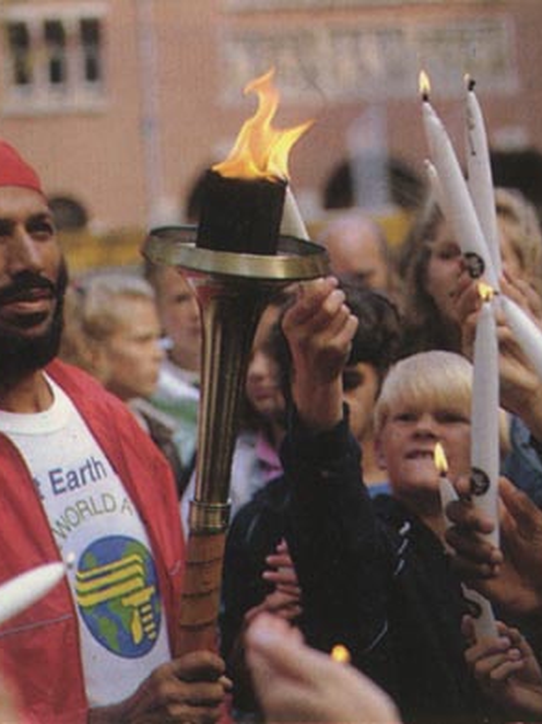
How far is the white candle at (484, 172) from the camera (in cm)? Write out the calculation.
Endpoints: (468, 73), (491, 259)
Physical span: about 23.4 cm
Apparent span = sqrt((491 - 468)^2 + (259 - 73)^2) = 187 px
Focal length: about 1610 px
Distance = focal length * physical span / apparent span = 1610 * 23.4 / 187 = 201.5 cm
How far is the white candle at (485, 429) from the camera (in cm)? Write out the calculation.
Endpoints: (492, 286), (492, 540)
Physical span: about 29.6 cm
Apparent span = 540 - 286 = 254 px
Distance = focal length * physical span / apparent span = 1610 * 29.6 / 254 = 187.6 cm
